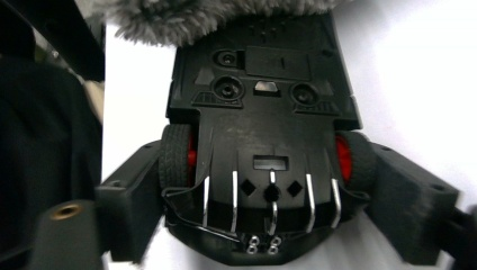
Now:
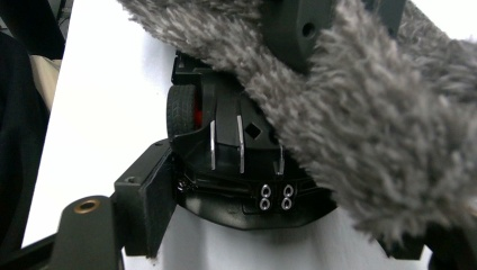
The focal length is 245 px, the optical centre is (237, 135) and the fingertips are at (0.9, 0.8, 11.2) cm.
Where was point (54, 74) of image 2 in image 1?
[101, 94]
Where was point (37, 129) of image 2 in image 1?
[97, 148]
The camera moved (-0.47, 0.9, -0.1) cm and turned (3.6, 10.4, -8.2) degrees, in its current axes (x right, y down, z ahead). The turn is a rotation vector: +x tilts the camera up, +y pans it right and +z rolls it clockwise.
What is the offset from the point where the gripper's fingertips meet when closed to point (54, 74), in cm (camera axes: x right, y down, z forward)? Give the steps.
Same point in image 1: (101, 94)
Lens distortion: small, but the point shifts too little to triangulate reliably
Depth ~ 23.8 cm
Right of the camera ~ -18.0 cm
Down from the camera ~ -6.0 cm
Offset = (right, down, depth) - fingertips = (-18.0, -6.0, 23.8) - (0.9, 0.8, 11.2) = (-18.9, -6.8, 12.6) cm
Would closing now pinch that exact spot? no
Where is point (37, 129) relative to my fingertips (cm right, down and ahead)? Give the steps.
Same point in image 1: (97, 148)
Lens distortion: small
Without the rotation = (97, 148) rotated by (-3.6, -10.4, 8.2) degrees = (28, 140)
Parallax in y = 140 - 129 = 11 px
Pixels from centre = 140 - 135 = 5 px
Depth = (focal length * move down - pixels from centre * move ahead) / parallax = (245 * 0.9 - 5 * (-0.1)) / 11 = (220.5 - (-0.5)) / 11 = 221 / 11 = 20.1 cm
Right of the camera ~ -16.6 cm
Down from the camera ~ -0.5 cm
Offset = (right, down, depth) - fingertips = (-16.6, -0.5, 20.1) - (0.9, 0.8, 11.2) = (-17.5, -1.3, 8.9) cm
Would closing now pinch that exact spot? no
